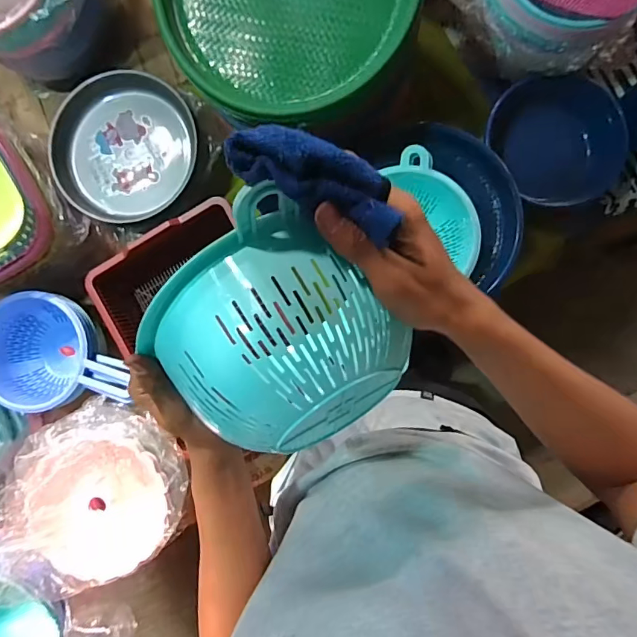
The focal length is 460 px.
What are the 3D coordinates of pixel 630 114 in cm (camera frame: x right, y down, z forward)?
(66.8, -43.6, 97.4)

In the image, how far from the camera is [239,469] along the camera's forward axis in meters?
0.442

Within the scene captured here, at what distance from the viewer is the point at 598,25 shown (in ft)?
2.514

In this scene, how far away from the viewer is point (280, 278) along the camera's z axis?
0.953 ft

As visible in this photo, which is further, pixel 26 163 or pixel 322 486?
pixel 26 163

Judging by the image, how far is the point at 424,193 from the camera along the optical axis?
30.42 inches

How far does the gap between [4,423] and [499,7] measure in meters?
1.210

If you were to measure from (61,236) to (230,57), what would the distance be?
18.64 inches

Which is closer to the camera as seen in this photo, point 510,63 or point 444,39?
point 510,63

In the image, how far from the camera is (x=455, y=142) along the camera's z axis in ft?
2.746

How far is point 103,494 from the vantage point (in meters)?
0.795

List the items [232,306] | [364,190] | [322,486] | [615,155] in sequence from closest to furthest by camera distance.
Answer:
[364,190] < [232,306] < [322,486] < [615,155]

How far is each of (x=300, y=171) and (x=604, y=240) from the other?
1501 millimetres

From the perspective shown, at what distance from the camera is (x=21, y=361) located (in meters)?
0.954

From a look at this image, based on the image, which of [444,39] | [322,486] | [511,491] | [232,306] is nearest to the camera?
[232,306]

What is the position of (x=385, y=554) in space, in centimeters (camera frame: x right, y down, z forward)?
(5.3, 18.7, 36.0)

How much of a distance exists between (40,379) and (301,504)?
0.740m

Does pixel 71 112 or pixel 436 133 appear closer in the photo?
pixel 436 133

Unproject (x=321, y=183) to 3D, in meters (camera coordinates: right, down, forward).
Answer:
(0.002, -0.075, 0.253)

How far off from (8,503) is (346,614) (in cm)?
68.6

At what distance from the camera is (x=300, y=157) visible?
9.68 inches

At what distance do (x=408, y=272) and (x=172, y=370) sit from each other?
0.182 meters

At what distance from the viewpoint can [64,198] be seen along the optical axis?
0.924 meters
